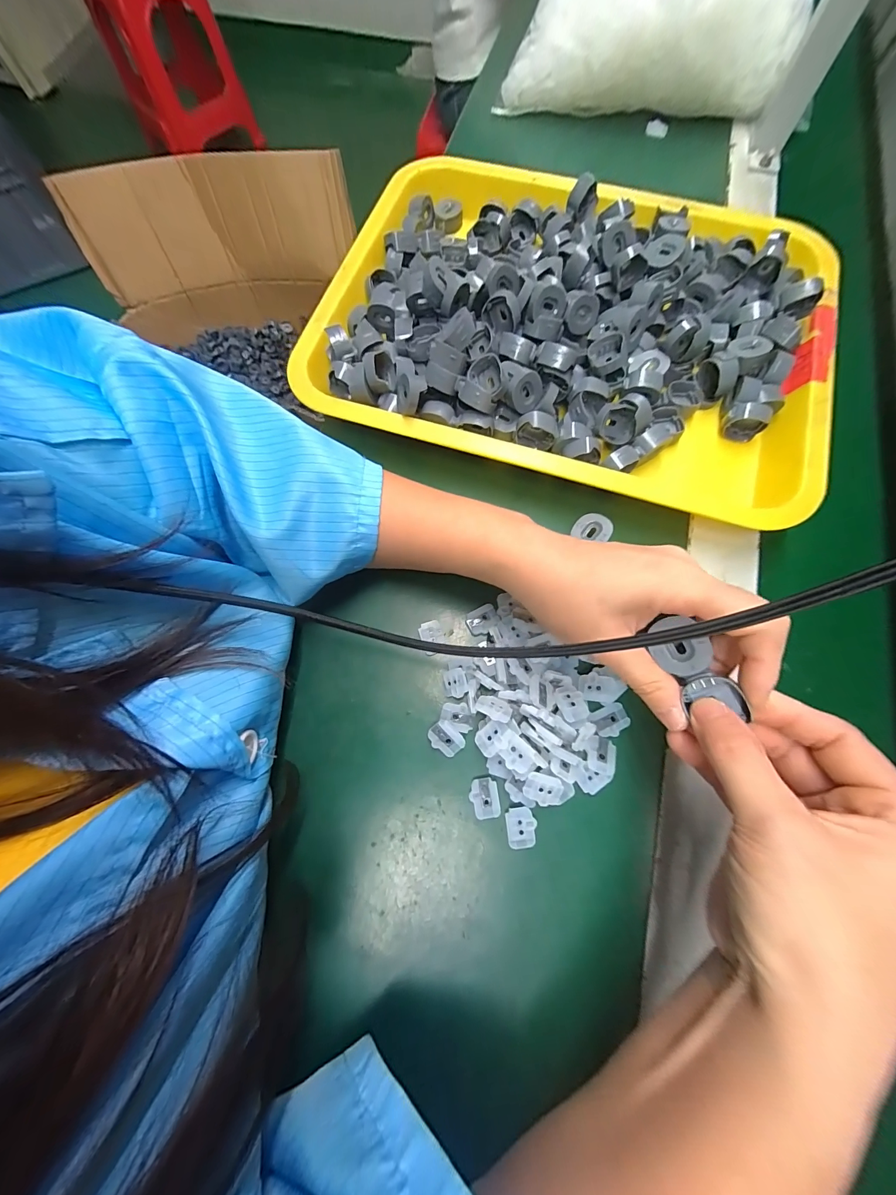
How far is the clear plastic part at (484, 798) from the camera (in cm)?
22.3
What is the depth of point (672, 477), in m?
0.273
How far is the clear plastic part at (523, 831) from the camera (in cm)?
21.8
